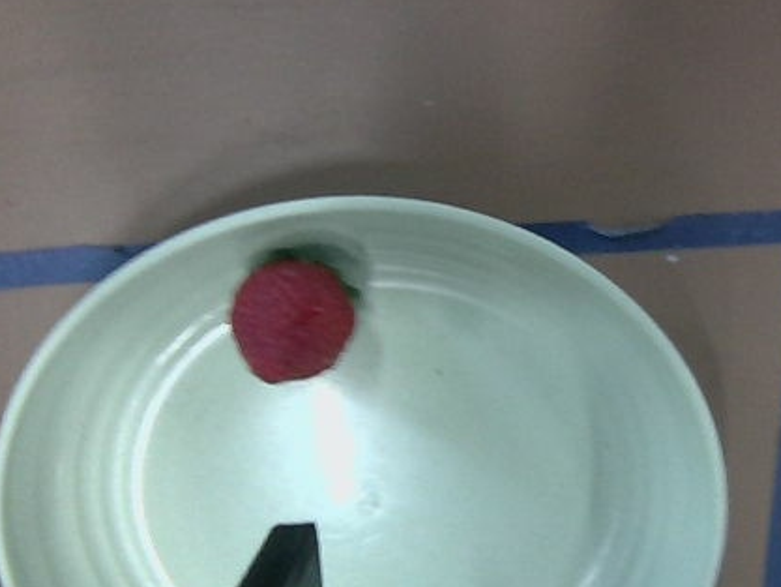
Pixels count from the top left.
side shift to align with the plate located at x=501, y=462 - 2 cm to the left
depth at the plate located at x=501, y=462 - 25 cm
